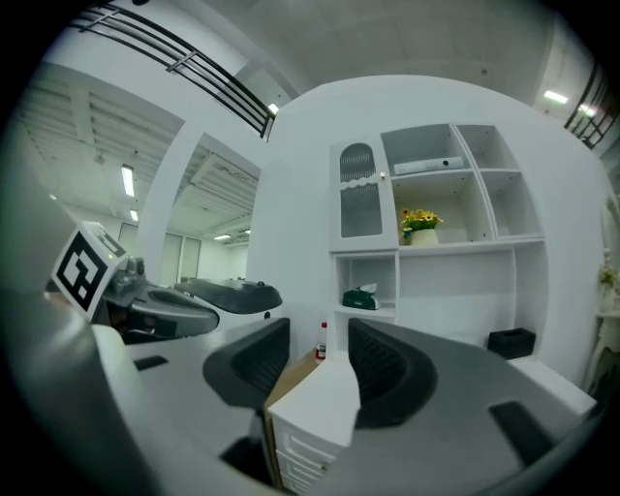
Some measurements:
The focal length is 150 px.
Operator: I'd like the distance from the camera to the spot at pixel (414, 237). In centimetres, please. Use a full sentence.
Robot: Relative to the camera, the spot at pixel (414, 237) sits at a depth of 55.0 centimetres.
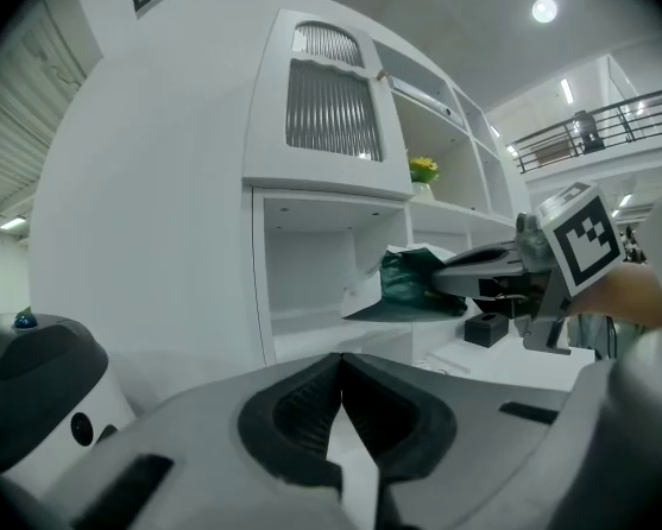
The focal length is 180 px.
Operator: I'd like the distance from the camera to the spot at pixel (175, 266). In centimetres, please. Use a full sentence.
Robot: Relative to the camera, the spot at pixel (175, 266) sits at a depth of 39.3 centimetres.
